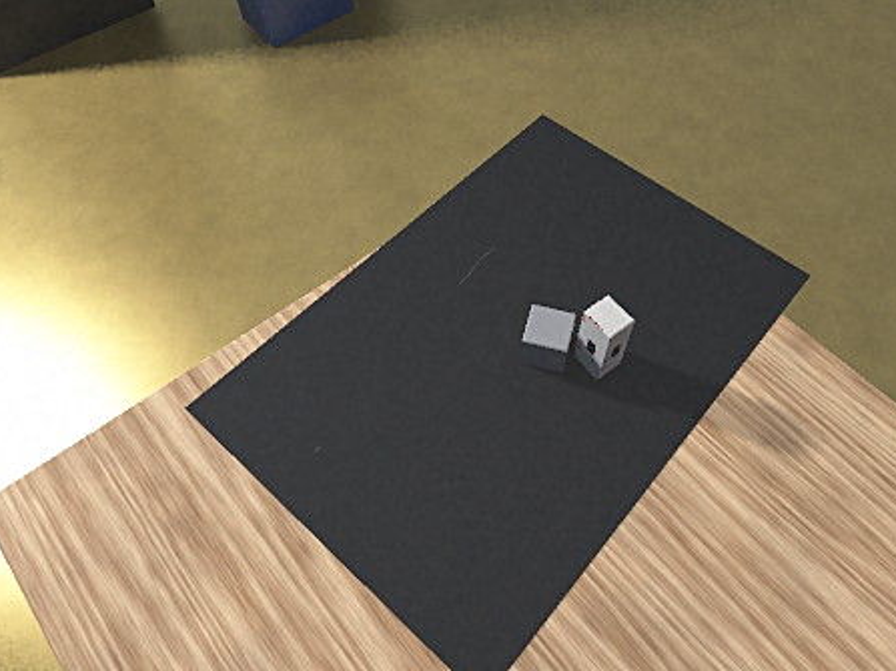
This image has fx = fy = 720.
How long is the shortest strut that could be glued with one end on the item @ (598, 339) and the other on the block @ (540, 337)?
0.2 inches.

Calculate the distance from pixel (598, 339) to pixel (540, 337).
1.6 inches.

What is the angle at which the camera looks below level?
59°.

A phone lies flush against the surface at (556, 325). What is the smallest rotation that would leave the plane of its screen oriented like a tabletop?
0°.

